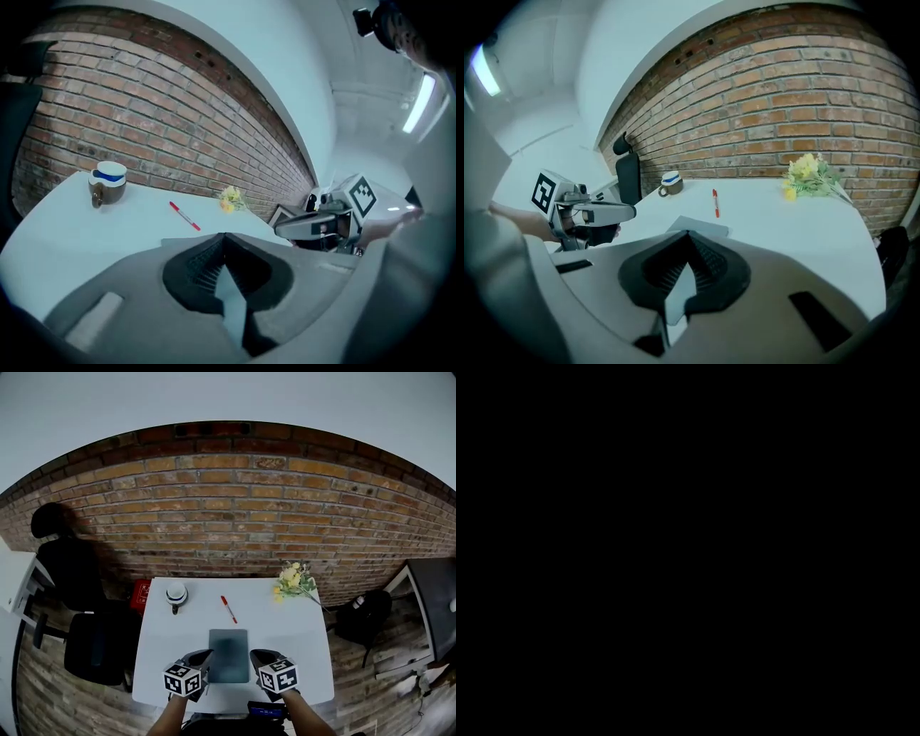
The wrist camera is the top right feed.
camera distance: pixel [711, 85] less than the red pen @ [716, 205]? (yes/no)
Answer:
no
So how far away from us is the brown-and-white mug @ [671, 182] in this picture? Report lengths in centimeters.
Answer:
44.5cm
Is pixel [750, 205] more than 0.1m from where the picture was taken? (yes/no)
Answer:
yes
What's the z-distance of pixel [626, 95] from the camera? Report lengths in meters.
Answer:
0.623m
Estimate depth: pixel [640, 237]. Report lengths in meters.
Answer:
0.293m
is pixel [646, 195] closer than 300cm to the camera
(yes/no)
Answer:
yes
